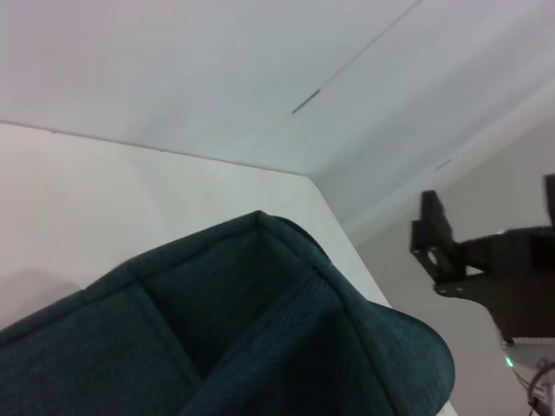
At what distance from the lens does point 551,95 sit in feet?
3.880

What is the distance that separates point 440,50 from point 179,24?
0.399 metres

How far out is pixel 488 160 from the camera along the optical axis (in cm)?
148.4

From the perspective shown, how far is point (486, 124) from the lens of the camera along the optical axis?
3.693 feet

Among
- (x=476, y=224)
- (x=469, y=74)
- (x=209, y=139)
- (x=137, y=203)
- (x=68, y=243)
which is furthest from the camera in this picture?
(x=476, y=224)

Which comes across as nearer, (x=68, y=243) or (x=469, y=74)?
(x=68, y=243)

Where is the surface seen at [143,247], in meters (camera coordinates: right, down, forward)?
(-0.109, 0.032, 0.449)

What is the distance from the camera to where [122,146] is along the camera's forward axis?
20.14 inches

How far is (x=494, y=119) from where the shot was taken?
111.7cm

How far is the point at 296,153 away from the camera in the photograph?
747 mm

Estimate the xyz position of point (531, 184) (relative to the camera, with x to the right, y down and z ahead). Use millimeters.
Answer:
(702, -71, 1446)

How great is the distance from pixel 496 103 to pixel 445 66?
0.347 m

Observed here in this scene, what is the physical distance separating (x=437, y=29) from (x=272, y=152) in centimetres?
24.8

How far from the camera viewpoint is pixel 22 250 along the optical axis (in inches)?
13.83

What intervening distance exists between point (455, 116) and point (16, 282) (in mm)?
826

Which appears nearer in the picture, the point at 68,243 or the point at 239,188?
the point at 68,243

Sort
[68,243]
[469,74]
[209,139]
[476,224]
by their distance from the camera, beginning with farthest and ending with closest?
[476,224], [469,74], [209,139], [68,243]

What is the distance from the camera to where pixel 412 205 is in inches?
59.56

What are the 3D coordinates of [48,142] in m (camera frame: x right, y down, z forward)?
(-0.182, -0.055, 0.433)

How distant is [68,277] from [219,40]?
0.223 m

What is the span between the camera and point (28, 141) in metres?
0.415

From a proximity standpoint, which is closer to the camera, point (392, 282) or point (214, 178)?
point (214, 178)

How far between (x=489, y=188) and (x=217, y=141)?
111.2cm
